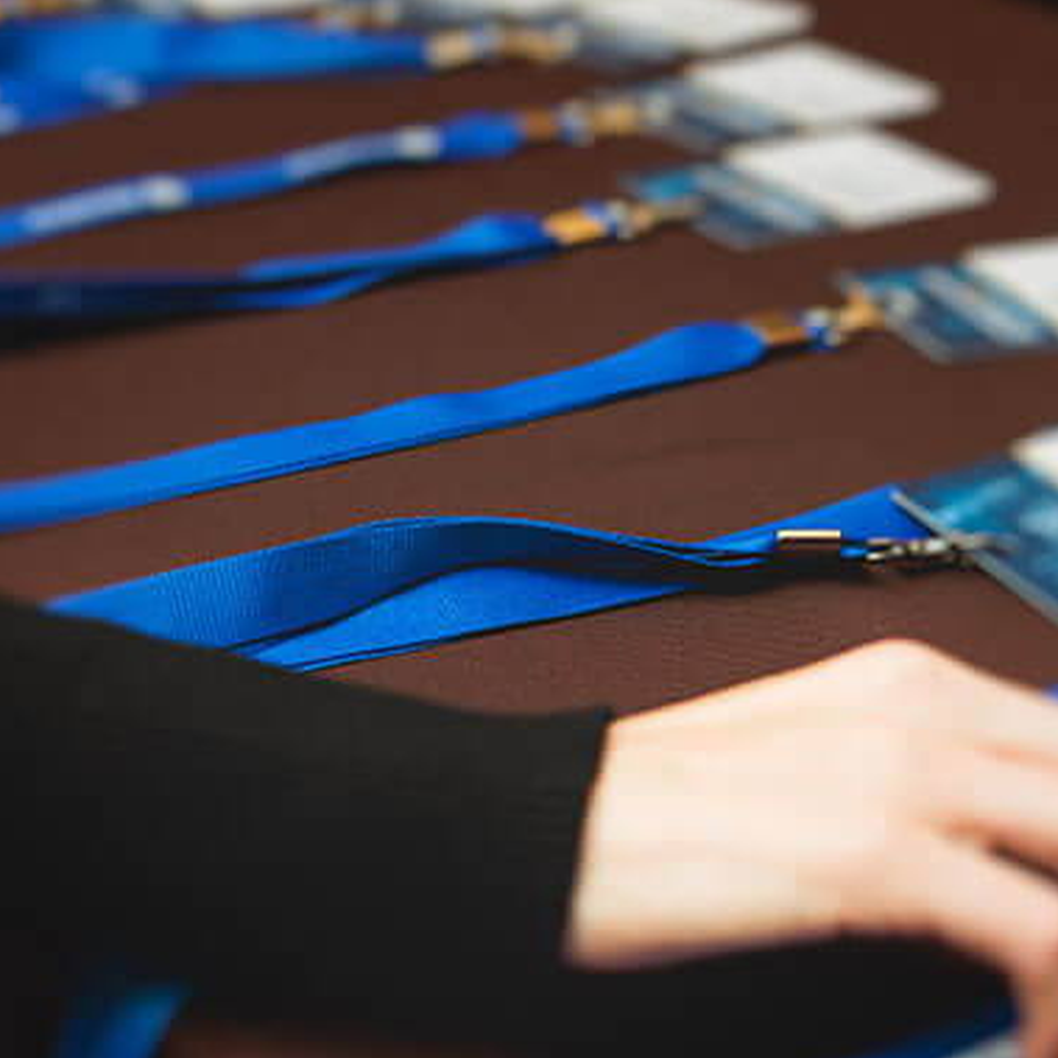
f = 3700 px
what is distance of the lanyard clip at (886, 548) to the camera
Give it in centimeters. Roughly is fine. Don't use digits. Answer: ninety-four centimetres
